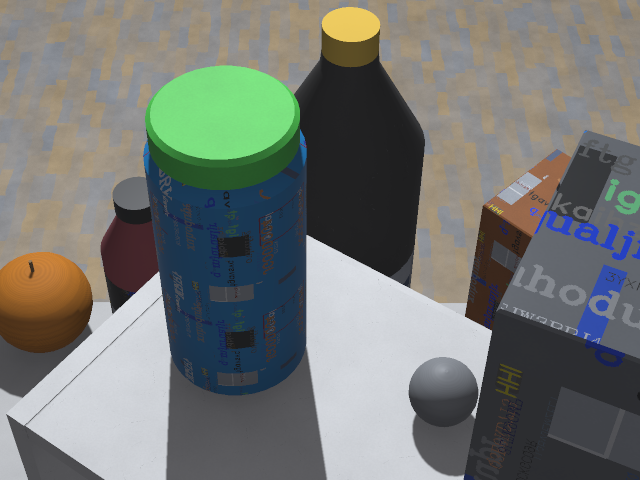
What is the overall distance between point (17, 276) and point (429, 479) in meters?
0.411

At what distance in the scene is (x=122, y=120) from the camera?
194.1 centimetres

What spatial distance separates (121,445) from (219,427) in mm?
42

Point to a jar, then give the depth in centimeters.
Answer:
(229, 225), 41.5 centimeters

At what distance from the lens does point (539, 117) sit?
195.8cm

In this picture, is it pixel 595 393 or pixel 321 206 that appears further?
pixel 321 206

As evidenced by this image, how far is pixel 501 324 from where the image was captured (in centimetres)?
27.3

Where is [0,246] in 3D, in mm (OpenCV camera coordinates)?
(-490, 10, 1737)

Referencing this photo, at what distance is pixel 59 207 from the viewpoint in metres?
1.796

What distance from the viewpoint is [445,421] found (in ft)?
1.556

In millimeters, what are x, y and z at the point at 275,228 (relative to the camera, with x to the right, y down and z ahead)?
(-17, -4, 426)

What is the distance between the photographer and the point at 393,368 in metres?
0.511

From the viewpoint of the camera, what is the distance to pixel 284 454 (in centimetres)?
47.9

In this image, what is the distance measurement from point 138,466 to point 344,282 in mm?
135

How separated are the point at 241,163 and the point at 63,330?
0.428 m

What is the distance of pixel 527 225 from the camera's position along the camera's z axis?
25.66 inches

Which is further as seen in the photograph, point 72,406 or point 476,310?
point 476,310

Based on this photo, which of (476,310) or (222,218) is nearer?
(222,218)
